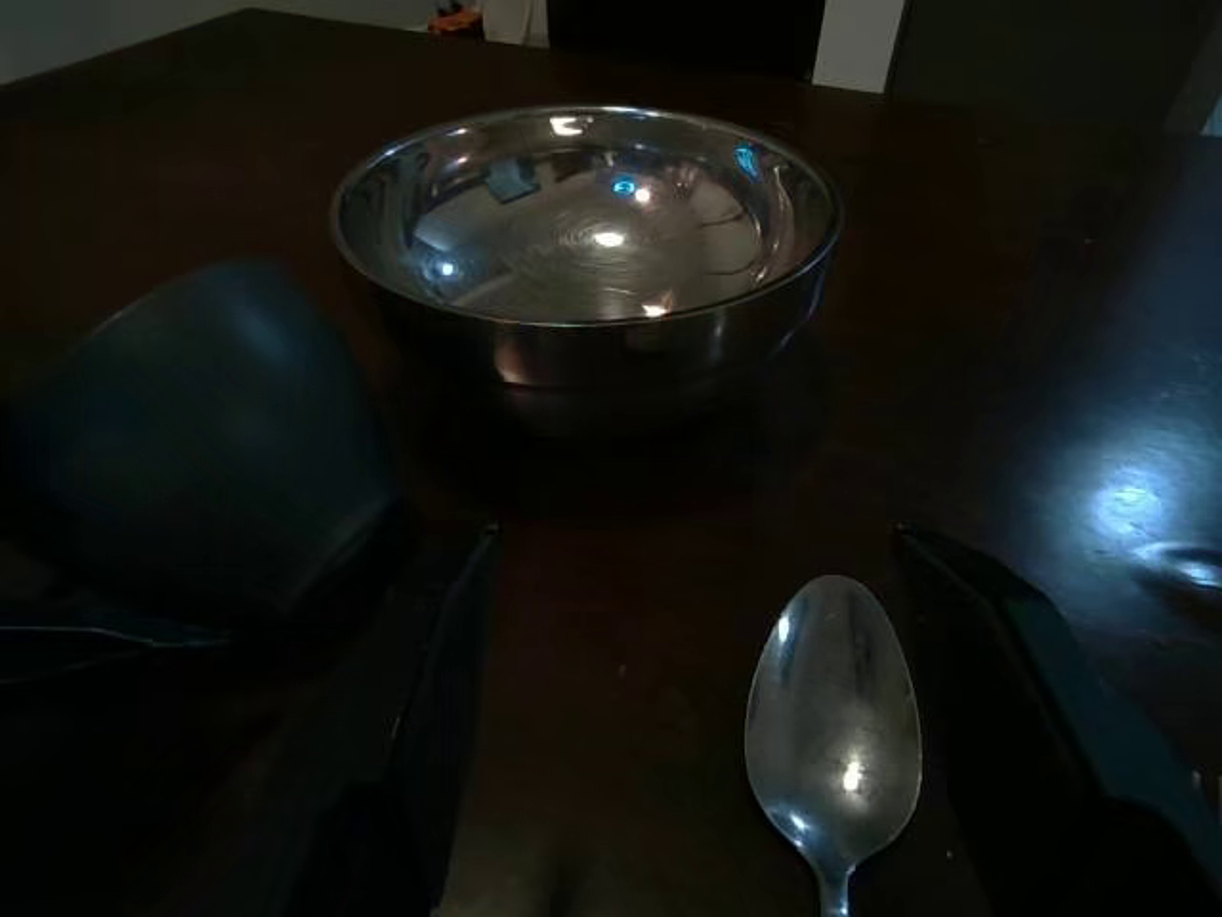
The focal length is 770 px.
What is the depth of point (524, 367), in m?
0.197
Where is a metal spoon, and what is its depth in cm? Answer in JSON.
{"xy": [835, 717], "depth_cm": 16.4}
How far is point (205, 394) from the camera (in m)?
0.155
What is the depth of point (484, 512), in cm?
22.9
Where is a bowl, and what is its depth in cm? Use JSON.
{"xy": [585, 211], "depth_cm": 29.3}
